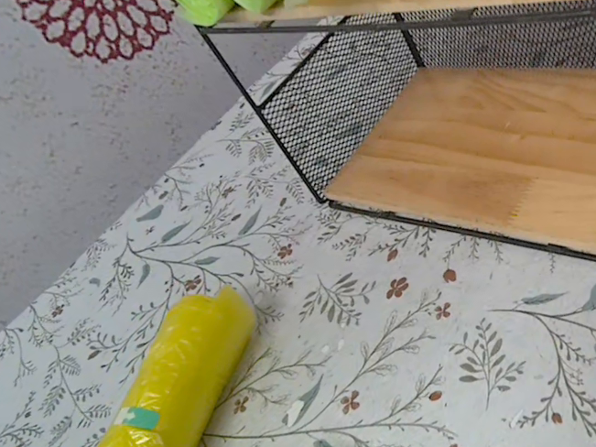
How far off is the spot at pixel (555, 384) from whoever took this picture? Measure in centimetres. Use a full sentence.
Relative to the camera, the spot at pixel (555, 384) sits at a depth of 30.2 centimetres.

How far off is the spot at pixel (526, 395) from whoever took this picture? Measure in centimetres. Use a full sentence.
Relative to the camera, the spot at pixel (526, 395) sits at a depth of 30.9 centimetres.

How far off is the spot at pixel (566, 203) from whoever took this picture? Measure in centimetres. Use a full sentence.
Relative to the camera, the spot at pixel (566, 203) sits at a depth of 35.5 centimetres.

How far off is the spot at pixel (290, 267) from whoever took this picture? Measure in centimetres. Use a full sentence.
Relative to the camera, the spot at pixel (290, 267) sits at a depth of 50.6 centimetres.

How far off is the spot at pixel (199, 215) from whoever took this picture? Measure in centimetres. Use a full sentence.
Relative to the camera, the spot at pixel (199, 215) sits at a depth of 64.2 centimetres.

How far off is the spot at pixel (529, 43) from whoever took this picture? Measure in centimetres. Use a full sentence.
Relative to the camera, the spot at pixel (529, 43) sits at a depth of 51.6 centimetres.

